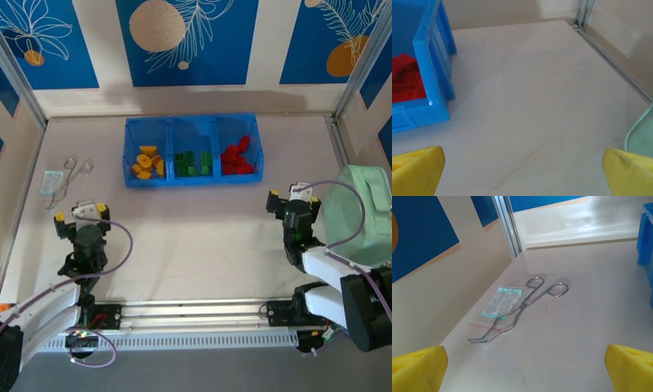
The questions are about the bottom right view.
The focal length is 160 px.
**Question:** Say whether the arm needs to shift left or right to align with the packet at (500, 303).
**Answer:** left

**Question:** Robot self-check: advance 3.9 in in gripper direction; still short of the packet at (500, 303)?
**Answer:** yes

